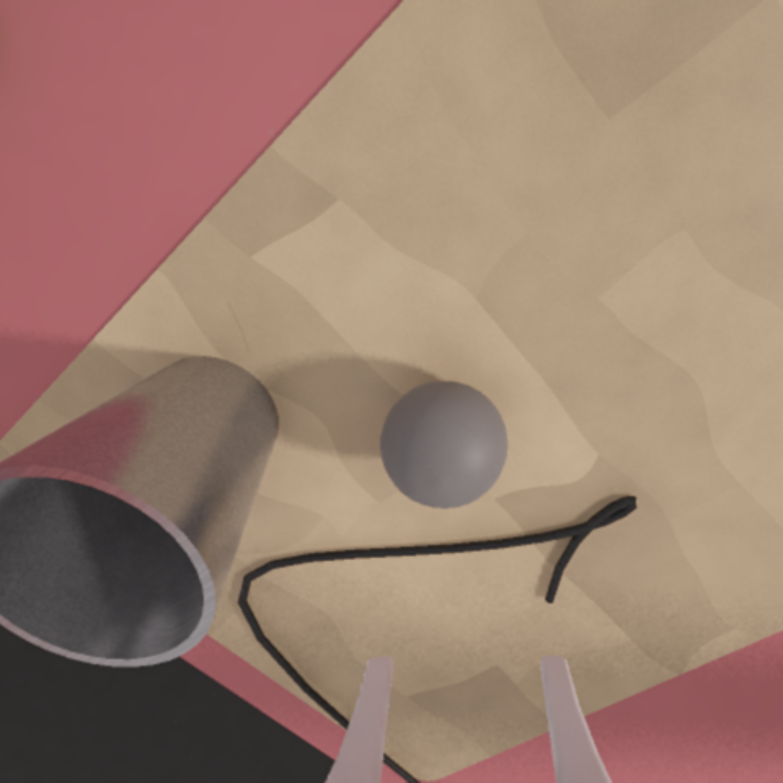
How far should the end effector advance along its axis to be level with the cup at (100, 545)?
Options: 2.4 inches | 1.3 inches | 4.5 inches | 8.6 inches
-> 2.4 inches
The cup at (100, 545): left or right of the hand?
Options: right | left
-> left
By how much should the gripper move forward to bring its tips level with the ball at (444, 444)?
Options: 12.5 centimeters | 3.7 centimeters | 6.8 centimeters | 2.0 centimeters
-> 6.8 centimeters
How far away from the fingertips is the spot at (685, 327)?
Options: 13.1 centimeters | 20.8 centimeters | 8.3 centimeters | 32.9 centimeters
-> 13.1 centimeters
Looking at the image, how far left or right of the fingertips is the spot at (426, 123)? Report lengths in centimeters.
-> left 1.2 centimeters
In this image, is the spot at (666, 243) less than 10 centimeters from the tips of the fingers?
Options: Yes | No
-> No
